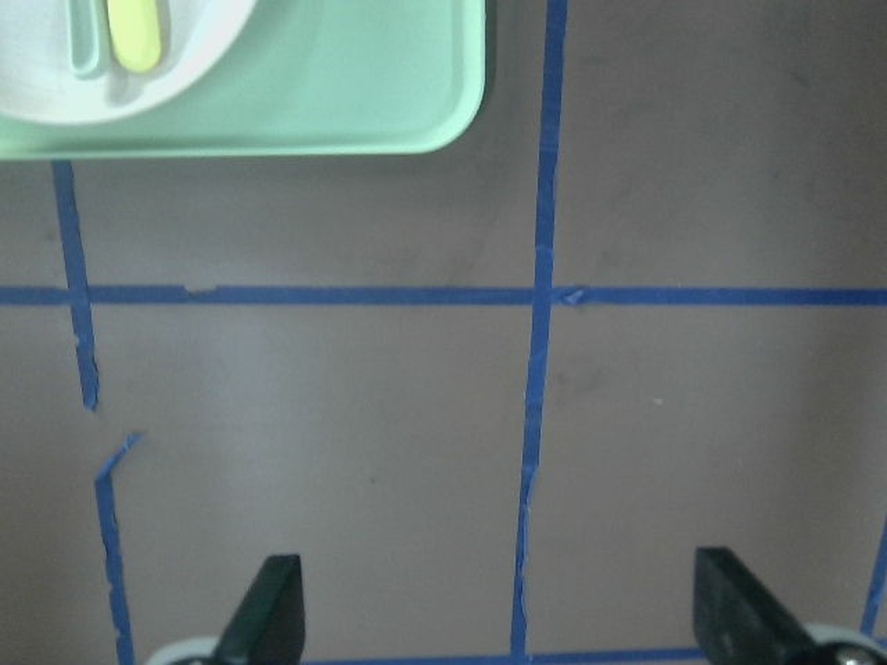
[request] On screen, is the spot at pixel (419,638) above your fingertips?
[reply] no
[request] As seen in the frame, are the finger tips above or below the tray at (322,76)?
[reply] below
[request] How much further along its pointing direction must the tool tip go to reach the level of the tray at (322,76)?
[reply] 16.9 centimeters
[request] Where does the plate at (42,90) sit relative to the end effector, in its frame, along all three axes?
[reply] 20.2 centimeters left, then 15.6 centimeters up, then 15.3 centimeters forward
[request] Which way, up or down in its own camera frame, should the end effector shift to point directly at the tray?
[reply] up
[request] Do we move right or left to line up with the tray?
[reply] left
